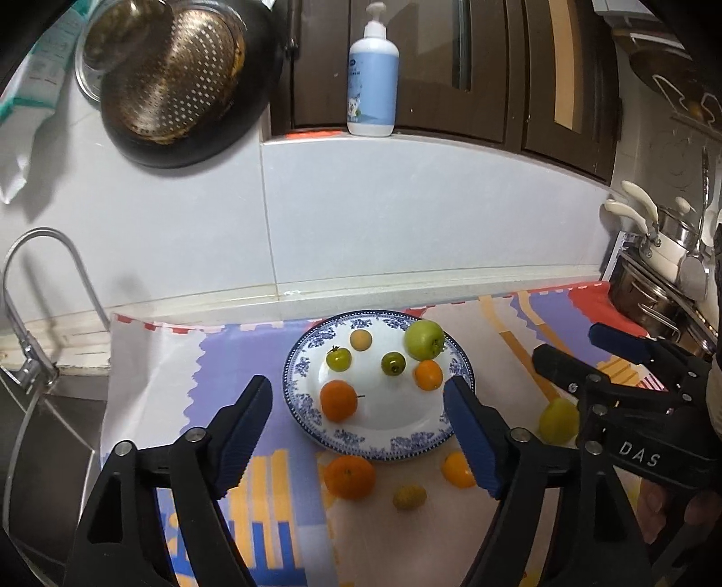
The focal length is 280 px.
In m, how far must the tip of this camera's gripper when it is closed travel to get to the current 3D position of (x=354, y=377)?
0.187

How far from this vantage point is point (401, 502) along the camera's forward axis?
182mm

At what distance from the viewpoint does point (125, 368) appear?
9.79 inches

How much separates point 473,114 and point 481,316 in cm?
32.1

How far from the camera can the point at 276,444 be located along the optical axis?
0.789 feet

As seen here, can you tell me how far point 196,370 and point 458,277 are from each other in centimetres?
40.1

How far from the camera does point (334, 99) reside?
0.290m

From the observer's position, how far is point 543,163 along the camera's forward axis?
1.122 ft

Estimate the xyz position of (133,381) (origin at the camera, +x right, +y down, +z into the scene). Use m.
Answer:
(-0.288, 0.096, 0.260)

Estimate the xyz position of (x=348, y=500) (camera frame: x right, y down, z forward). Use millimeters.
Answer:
(-8, 167, 197)

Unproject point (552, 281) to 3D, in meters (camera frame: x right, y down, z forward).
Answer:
(0.382, -0.050, 0.447)

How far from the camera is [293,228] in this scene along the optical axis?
1.058ft

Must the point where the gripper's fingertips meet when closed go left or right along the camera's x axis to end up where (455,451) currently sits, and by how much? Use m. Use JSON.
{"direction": "right", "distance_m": 0.089}

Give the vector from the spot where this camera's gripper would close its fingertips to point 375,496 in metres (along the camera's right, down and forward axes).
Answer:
(0.015, 0.131, 0.070)

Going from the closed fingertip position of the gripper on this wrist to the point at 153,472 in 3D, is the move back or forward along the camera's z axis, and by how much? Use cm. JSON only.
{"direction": "back", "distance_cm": 7.6}

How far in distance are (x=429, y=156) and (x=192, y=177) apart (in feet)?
0.933

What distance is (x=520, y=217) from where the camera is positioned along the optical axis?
370 millimetres

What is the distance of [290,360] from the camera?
31.6 cm

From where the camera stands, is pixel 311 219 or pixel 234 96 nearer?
pixel 234 96

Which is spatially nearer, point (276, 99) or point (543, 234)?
point (276, 99)

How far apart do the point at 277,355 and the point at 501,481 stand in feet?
1.018

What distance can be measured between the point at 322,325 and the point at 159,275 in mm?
245

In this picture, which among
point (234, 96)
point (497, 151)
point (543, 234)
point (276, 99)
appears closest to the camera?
point (234, 96)

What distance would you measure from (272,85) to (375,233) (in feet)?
0.732

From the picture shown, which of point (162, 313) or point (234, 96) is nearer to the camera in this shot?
point (234, 96)

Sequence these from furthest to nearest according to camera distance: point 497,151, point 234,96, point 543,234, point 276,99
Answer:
point 543,234 → point 497,151 → point 276,99 → point 234,96

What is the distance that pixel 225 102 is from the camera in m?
0.188
